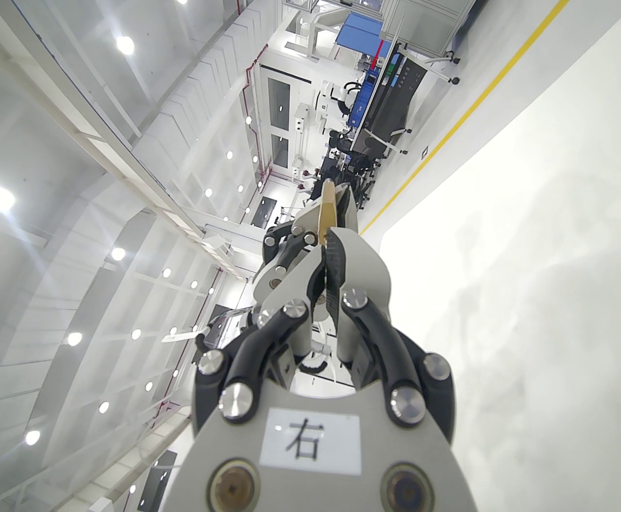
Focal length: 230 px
* **point (x=140, y=130) depth estimate (feet):** 13
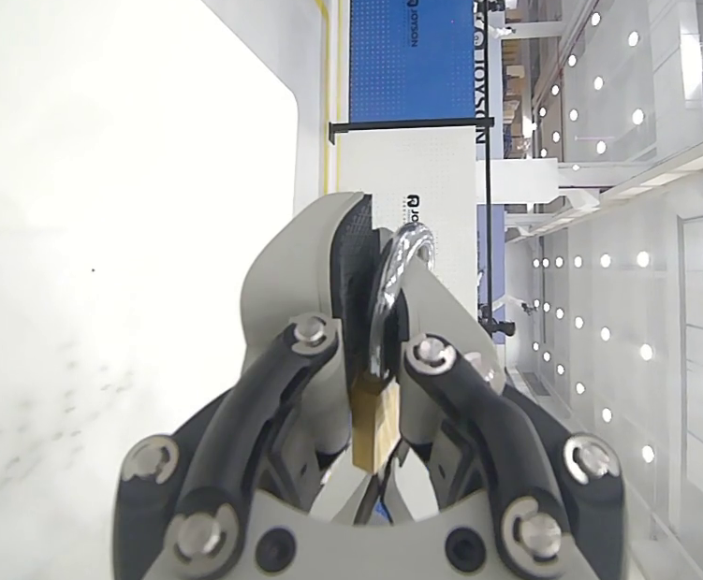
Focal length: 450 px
* **point (x=339, y=57) depth estimate (feet):** 11
